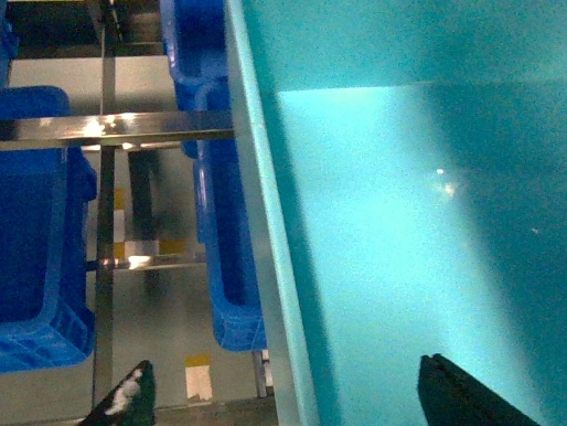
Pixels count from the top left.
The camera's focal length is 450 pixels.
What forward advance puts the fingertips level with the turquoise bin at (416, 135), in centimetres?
Something like 17.3 cm.
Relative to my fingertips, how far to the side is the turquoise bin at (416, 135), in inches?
Around 3.3 in to the right.
